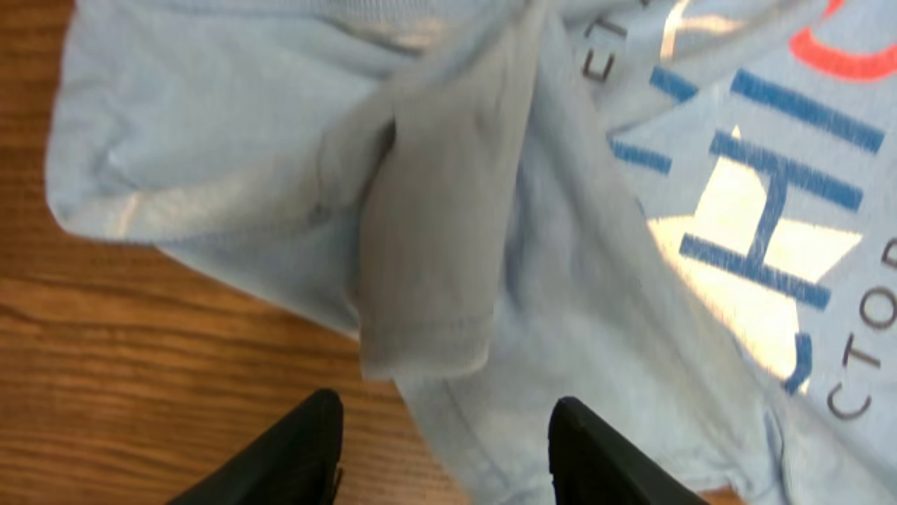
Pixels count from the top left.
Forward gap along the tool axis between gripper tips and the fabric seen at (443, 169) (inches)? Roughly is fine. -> Only counting the approach direction, the fabric seen at (443, 169) is forward of the fingertip plane by 2 in.
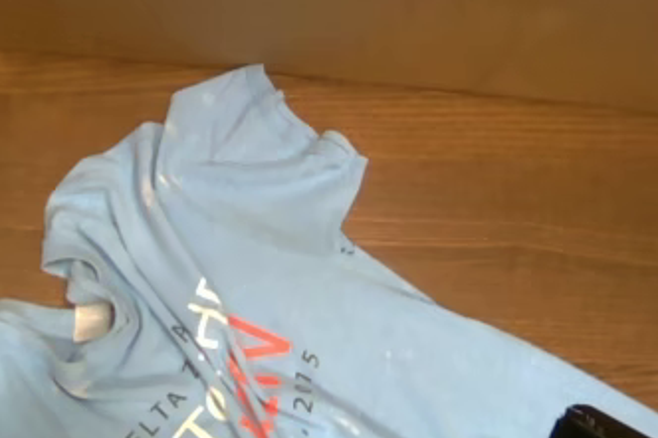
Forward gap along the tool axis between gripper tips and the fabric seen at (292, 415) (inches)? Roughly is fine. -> Only counting the approach direction, the fabric seen at (292, 415) is forward of the fingertip plane by 12 in.
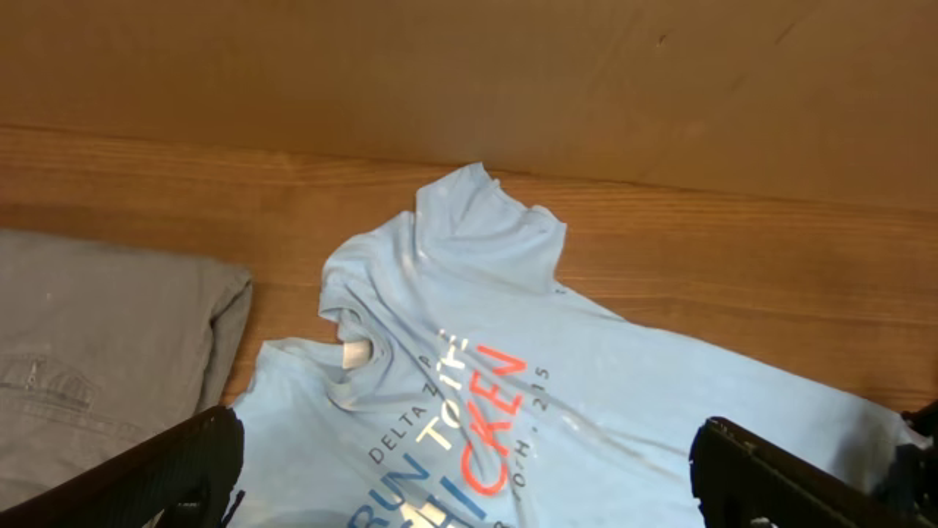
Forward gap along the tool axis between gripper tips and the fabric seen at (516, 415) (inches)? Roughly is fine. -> Only counting the approach direction, the fabric seen at (516, 415) is forward of the fingertip plane by 12 in.
